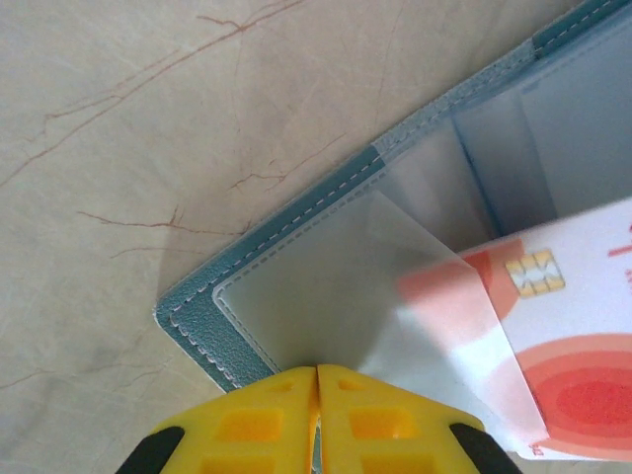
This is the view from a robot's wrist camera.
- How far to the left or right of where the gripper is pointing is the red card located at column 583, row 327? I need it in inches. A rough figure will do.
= 2 to the right
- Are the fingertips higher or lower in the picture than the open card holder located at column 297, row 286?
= lower
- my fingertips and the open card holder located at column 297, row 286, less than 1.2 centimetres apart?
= no
